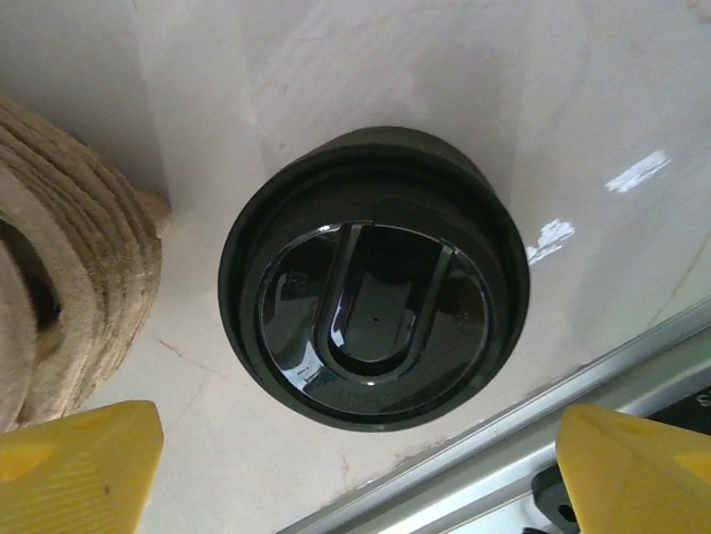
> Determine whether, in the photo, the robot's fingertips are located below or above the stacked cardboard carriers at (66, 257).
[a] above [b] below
[b]
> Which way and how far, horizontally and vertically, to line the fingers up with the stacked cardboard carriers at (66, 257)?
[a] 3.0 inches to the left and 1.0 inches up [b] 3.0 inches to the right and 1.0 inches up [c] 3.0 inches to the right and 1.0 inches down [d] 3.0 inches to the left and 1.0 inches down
[a]
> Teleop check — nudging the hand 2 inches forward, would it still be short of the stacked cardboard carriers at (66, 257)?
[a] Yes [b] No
[b]
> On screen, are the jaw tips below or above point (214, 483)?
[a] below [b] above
[b]
